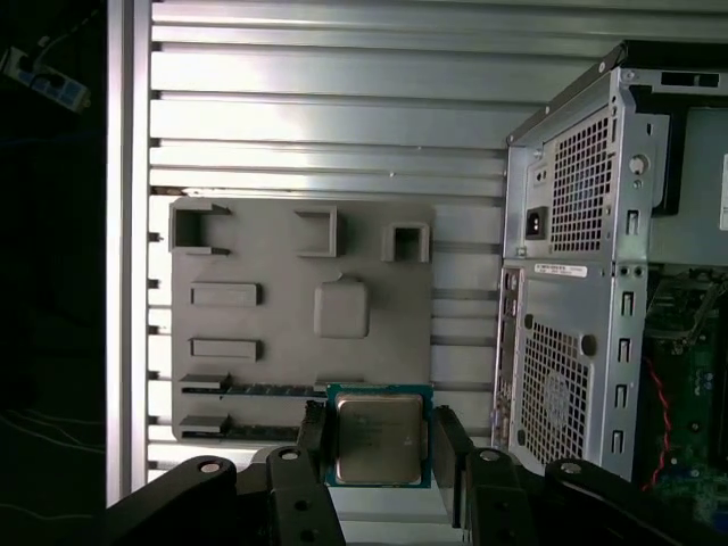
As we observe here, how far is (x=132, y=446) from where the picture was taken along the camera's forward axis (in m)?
0.393

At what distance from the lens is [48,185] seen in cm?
119.7

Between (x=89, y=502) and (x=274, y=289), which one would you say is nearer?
(x=274, y=289)

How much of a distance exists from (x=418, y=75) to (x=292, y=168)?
130 millimetres

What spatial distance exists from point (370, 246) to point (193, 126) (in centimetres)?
17.9

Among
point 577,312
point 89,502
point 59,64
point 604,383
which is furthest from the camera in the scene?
point 89,502

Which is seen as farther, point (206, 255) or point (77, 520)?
point (77, 520)

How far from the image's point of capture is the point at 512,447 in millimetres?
328

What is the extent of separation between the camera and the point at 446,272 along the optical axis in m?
0.382

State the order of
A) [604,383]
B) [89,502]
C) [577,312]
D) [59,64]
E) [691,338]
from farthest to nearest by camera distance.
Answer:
[89,502] → [59,64] → [691,338] → [577,312] → [604,383]

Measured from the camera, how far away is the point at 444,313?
15.10 inches

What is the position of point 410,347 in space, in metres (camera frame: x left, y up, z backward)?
(-0.041, -0.055, -0.380)

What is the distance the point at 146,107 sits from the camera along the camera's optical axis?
0.376 metres

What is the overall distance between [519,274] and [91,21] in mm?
1374

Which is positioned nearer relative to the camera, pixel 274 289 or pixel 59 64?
pixel 274 289

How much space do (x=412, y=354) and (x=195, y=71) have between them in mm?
300

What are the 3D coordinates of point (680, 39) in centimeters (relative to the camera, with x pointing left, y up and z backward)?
(-26.3, 20.0, -36.8)

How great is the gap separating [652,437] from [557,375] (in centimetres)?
18.6

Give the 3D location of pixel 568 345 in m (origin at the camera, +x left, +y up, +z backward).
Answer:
(-0.115, -0.035, -0.249)

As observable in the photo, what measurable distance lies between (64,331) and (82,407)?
0.720 feet

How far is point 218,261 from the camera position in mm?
376

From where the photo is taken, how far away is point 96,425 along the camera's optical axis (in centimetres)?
125.1

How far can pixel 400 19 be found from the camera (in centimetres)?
37.0
